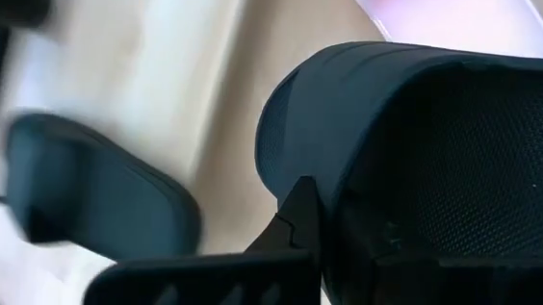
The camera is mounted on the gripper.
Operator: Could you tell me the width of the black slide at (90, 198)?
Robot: about 3.7 inches
